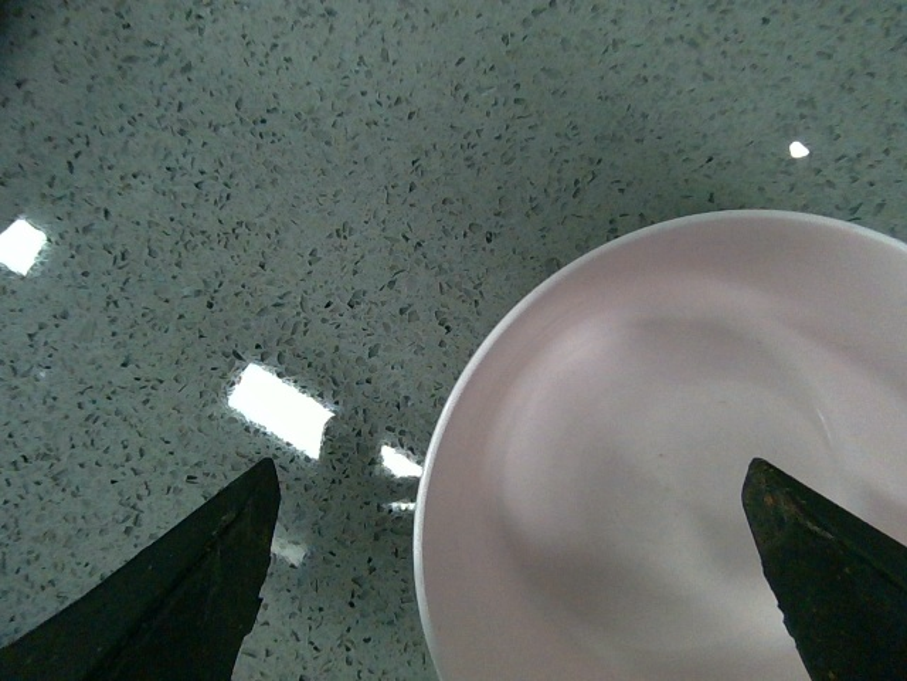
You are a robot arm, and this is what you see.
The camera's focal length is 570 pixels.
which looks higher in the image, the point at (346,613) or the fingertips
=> The fingertips.
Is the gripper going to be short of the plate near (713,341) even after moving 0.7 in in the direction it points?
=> Yep.
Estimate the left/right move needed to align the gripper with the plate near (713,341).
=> Right: 5.5 cm.
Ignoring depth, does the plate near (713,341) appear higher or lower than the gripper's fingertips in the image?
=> Higher.
